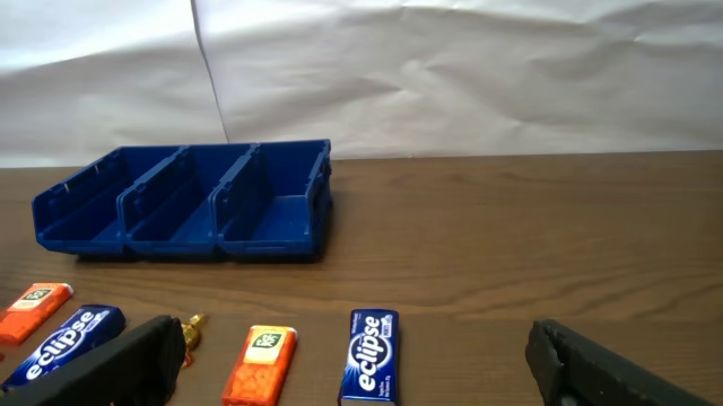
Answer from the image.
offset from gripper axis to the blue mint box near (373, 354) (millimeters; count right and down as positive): 7, 133
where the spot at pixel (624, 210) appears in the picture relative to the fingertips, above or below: above
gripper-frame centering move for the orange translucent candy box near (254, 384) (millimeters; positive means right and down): -74, 155
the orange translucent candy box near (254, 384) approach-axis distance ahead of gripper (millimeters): 91
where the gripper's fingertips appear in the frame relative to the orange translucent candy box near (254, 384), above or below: above
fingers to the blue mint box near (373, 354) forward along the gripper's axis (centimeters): 10.0
